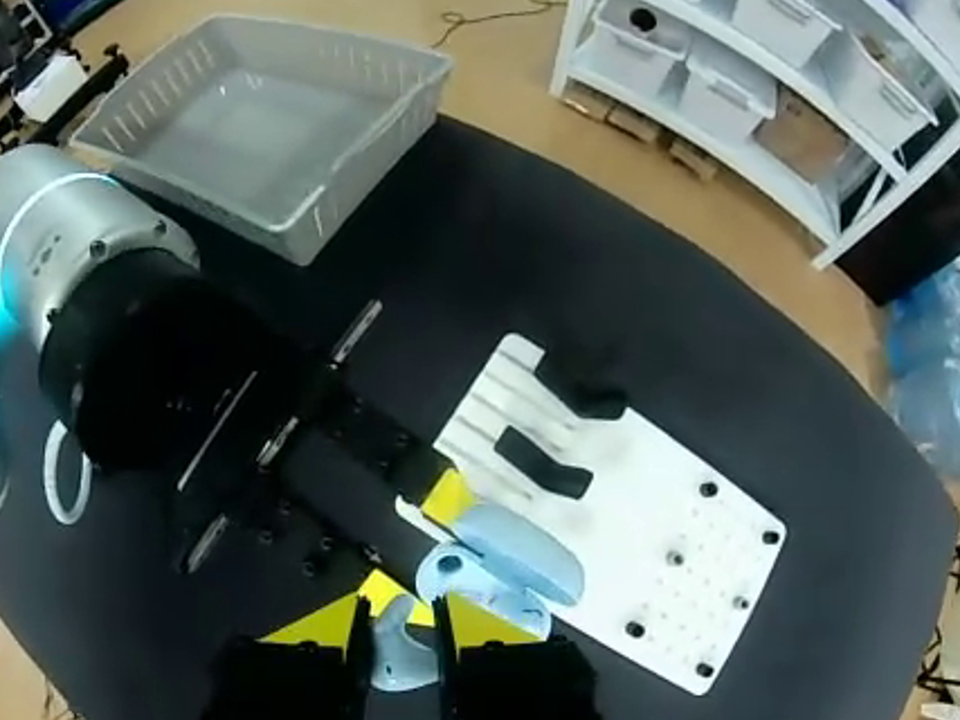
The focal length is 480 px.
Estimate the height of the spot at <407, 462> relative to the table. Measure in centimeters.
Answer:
17.3 cm
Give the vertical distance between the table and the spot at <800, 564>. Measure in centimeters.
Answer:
0.0 cm
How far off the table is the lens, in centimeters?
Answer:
33.4 cm
